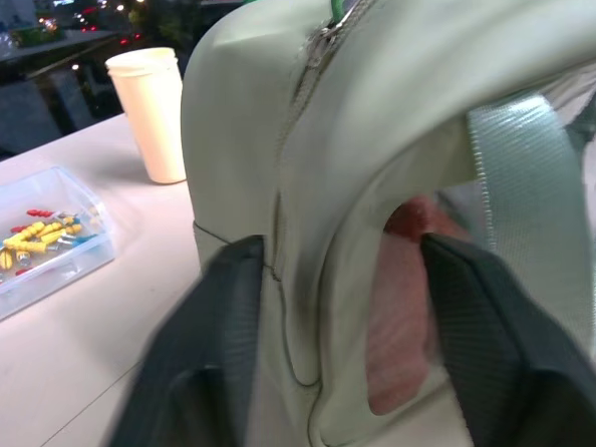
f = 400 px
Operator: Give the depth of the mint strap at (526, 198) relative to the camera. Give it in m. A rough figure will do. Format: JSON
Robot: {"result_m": 0.09}
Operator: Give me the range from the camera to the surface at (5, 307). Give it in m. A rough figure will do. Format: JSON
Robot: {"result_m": 0.28}
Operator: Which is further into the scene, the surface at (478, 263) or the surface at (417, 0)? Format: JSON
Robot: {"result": "surface at (417, 0)"}
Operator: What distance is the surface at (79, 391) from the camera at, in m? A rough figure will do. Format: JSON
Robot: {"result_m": 0.22}
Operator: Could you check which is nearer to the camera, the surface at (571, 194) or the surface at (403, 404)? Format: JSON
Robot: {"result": "surface at (571, 194)"}
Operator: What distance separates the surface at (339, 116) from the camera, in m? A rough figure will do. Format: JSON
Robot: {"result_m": 0.09}
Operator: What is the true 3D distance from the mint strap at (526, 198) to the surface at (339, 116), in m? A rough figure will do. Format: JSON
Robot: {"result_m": 0.05}
